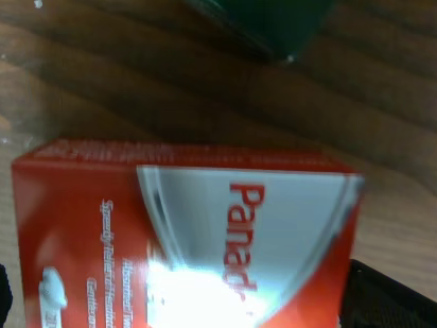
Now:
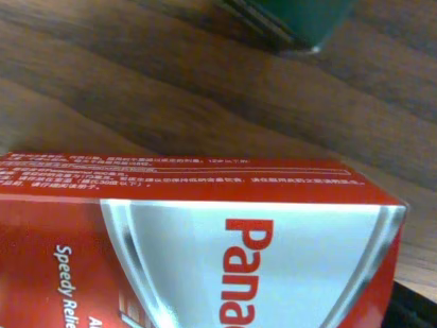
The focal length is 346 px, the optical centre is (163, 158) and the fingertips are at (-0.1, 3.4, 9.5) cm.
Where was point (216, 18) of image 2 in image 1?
[219, 38]
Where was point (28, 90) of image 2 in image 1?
[72, 95]
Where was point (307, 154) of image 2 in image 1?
[294, 143]
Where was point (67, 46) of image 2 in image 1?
[103, 60]
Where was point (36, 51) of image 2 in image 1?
[79, 65]
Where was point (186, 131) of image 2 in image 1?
[198, 126]
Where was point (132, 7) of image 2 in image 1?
[154, 31]
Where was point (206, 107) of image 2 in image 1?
[213, 107]
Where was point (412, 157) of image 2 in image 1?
[380, 145]
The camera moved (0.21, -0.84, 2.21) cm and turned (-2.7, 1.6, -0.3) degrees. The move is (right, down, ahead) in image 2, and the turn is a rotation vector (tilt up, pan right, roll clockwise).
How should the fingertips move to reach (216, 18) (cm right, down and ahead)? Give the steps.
Same point in image 1: (219, 38)
Lens distortion: small
With the camera's turn undone = (219, 38) rotated by (2.7, -1.6, 0.3) degrees = (211, 20)
Disparity in x = 211 - 216 = -5 px, too small to triangulate
Estimated depth ~ 7.9 cm
Right of the camera = (x - centre x) * depth / focal length = (216 - 163) * 7.9 / 346 = 1.2 cm
Down from the camera = (y - centre y) * depth / focal length = (18 - 158) * 7.9 / 346 = -3.2 cm
Offset = (right, down, depth) - fingertips = (1.2, -3.2, 7.9) - (-0.1, 3.4, 9.5) = (1.3, -6.6, -1.6) cm
Between the fingers? no
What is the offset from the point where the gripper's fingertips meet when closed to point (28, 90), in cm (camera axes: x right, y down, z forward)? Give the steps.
Same point in image 1: (72, 95)
Lens distortion: small
With the camera's turn undone = (72, 95) rotated by (2.7, -1.6, 0.3) degrees = (61, 77)
Disparity in x = 61 - 28 = 33 px
Pixels from centre = 61 - 163 = -102 px
Depth = (focal length * move right - pixels from centre * move ahead) / disparity = (346 * 0.21 - (-102) * 2.21) / 33 = (72.66 - (-225.42)) / 33 = 298.08 / 33 = 9.0 cm
Right of the camera = (x - centre x) * depth / focal length = (28 - 163) * 9.0 / 346 = -3.5 cm
Down from the camera = (y - centre y) * depth / focal length = (90 - 158) * 9.0 / 346 = -1.8 cm
Offset = (right, down, depth) - fingertips = (-3.5, -1.8, 9.0) - (-0.1, 3.4, 9.5) = (-3.4, -5.2, -0.5) cm
Between the fingers? no
